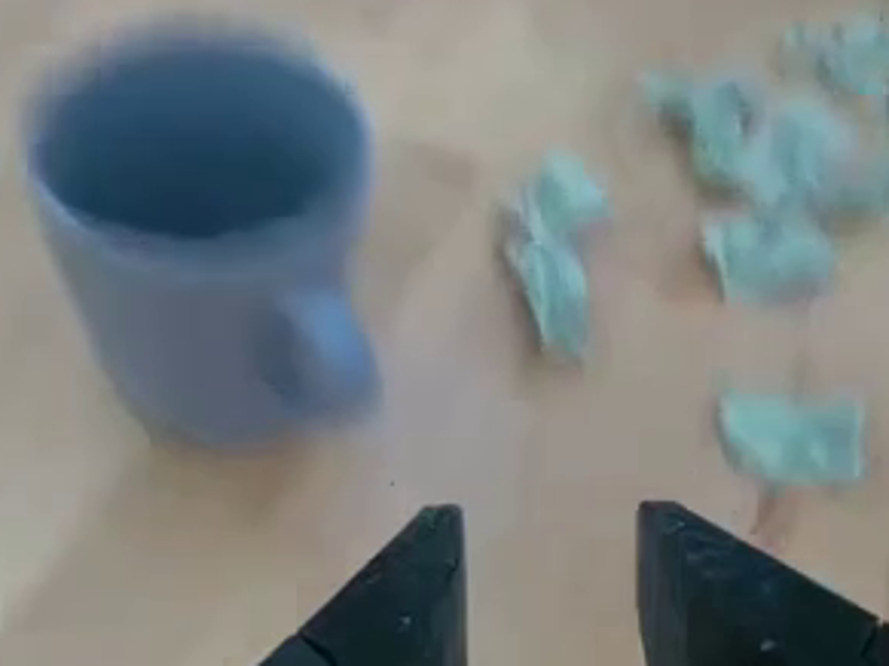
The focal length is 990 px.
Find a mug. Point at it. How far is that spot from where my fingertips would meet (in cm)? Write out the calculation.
Where the fingertips would meet: at (542, 535), depth ≈ 11.0 cm
Mug: at (203, 132), depth ≈ 29.3 cm
Ahead = object depth − fingertip depth = 29.3 − 11.0 = 18.3 cm
Right of the fingertips ≈ -8.4 cm
Down from the fingertips ≈ -8.7 cm
Total distance = √(ahead² + right² + down²) = √(18.3² + (-8.4)² + (-8.7)²) = 21.9 cm
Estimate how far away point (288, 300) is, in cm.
24.4
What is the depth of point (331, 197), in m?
0.28
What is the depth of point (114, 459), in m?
0.30
